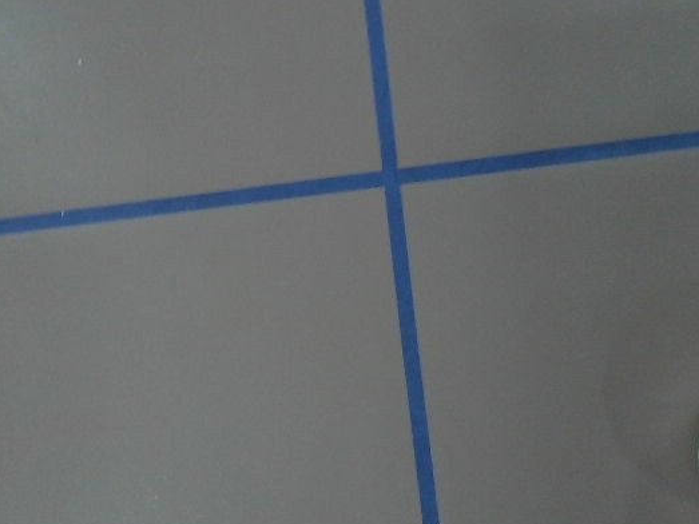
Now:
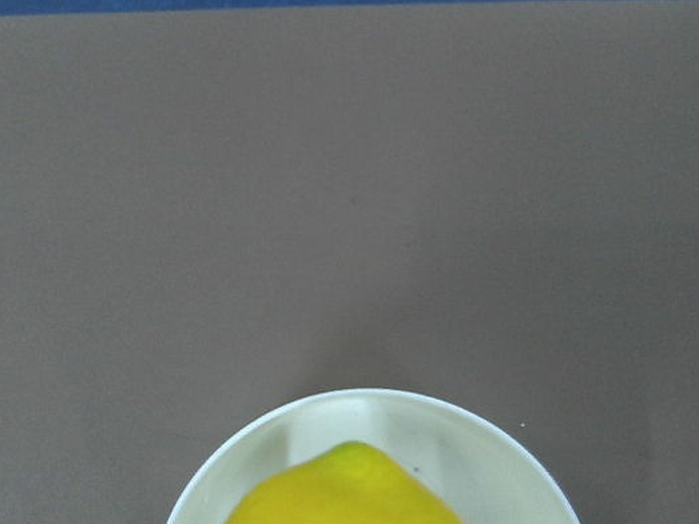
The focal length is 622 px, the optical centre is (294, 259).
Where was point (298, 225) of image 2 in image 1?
[663, 322]
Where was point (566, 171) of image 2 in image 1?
out of view
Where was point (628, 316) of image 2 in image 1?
out of view
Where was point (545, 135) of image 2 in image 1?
out of view
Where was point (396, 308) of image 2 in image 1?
out of view
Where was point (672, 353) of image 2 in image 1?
out of view
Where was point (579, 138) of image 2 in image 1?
out of view
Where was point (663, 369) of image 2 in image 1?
out of view
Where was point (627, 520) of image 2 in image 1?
out of view
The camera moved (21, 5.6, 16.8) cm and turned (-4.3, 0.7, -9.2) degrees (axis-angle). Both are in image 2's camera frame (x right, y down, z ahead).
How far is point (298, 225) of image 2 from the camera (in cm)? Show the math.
In image 1: (663, 322)
Lens distortion: small
With the camera's turn undone = (663, 322) rotated by (4.3, -0.7, 9.2) degrees = (639, 332)
Parallax in x = 639 − 298 = 341 px
Pixels from centre = 639 − 294 = 345 px
Depth = (focal length × move right − pixels from centre × move ahead) / parallax = (622 × 21 − 345 × 16.8) / 341 = (13062 − 5796) / 341 = 7266 / 341 = 21.3 cm
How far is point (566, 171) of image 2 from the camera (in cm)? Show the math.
In image 1: out of view, so can't triangulate
Depth by eye ≈ 20.9 cm
